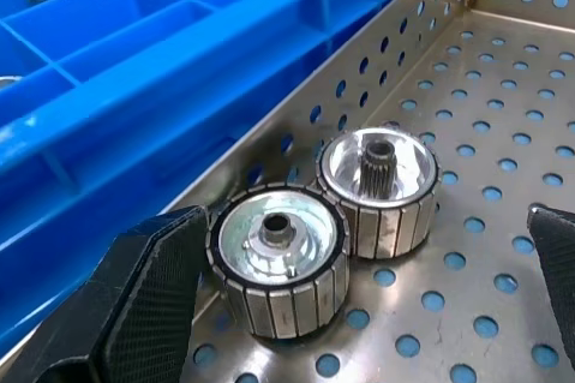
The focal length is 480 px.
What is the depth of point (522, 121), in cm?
17.0
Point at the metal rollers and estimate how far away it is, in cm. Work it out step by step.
Position in the image: (325, 204)
Opposite edges: (265, 188), (298, 338)
Span in the image = √((298 − 265)² + (338 − 188)²) = 154 px
Physical span ≈ 3.8 cm
Depth = focal length × physical span ÷ span in the image = 480 × 3.8 ÷ 154 = 11.8 cm
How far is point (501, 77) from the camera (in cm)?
18.9
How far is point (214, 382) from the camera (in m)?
0.12
